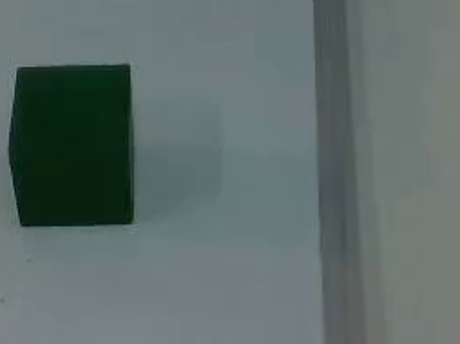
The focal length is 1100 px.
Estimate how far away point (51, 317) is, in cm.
44.1
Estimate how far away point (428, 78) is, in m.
0.526
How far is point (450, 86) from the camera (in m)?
0.522
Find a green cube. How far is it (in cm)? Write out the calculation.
Pixel: (71, 142)
Opposite edges: (69, 65), (72, 225)
Span in the image = sqrt((72 - 69)^2 + (225 - 65)^2) = 160 px
Physical span: about 6.7 cm
Distance from the camera = focal length * physical span / span in the image = 1100 * 6.7 / 160 = 46.1 cm
